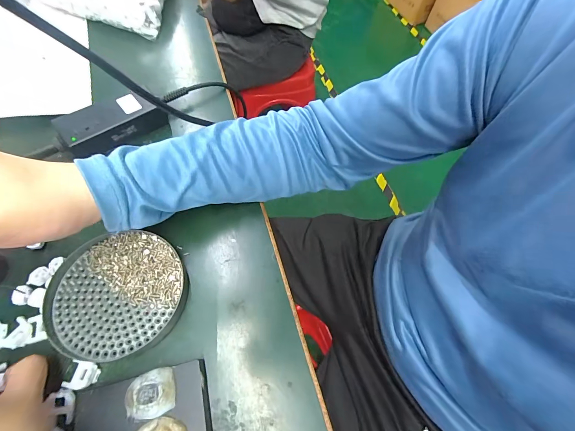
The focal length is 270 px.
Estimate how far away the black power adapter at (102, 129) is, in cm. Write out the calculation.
Endpoints: (60, 143), (156, 107)
True size ≈ 12.7 cm
Apparent size = √((156 - 60)² + (143 - 107)²) = 103 px
Depth = focal length × true size / apparent size = 270 × 12.7 / 103 = 33.3 cm
